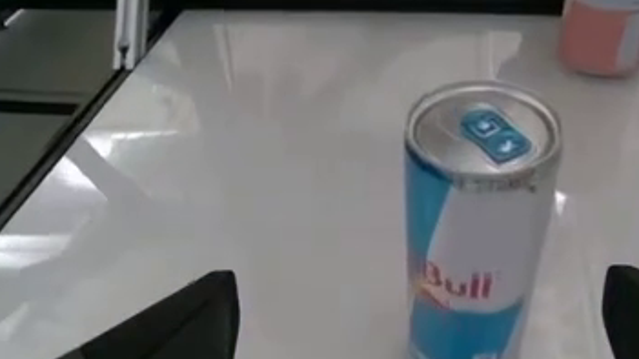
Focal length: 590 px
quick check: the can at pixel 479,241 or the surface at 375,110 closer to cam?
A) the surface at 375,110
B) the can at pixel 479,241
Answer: B
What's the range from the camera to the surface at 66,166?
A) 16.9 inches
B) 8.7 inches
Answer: A
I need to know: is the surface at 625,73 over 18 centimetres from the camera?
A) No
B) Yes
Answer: B
